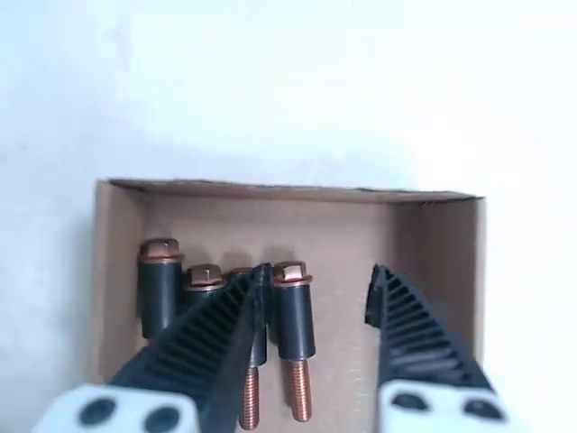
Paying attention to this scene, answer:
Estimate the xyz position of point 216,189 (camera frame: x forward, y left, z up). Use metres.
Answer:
(0.172, 0.034, 0.011)

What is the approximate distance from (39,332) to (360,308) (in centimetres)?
15.4

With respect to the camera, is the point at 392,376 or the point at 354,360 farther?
the point at 354,360

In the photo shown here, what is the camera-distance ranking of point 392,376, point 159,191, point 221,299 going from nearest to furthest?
point 392,376
point 221,299
point 159,191

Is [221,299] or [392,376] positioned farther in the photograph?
[221,299]

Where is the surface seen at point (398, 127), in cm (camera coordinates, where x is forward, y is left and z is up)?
(20.9, -5.2, 4.6)

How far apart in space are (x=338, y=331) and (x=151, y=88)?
150 mm

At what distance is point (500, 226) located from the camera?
219mm

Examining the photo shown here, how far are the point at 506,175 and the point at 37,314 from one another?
0.799 ft

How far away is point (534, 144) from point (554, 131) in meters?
0.015

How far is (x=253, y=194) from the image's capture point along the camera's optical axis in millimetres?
182

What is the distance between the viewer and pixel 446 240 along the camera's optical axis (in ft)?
0.631

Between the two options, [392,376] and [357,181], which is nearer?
[392,376]

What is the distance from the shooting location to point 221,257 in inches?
7.82

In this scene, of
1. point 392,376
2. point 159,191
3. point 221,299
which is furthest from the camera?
point 159,191

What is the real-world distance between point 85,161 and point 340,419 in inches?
7.01

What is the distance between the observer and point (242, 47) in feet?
0.647

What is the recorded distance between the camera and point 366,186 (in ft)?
0.681

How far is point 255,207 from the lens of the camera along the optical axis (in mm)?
201

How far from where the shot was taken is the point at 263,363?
0.655ft

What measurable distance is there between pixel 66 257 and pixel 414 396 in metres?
0.172

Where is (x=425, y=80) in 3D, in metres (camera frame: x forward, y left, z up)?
(0.210, -0.066, 0.070)

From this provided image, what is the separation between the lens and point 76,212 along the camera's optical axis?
0.191 metres
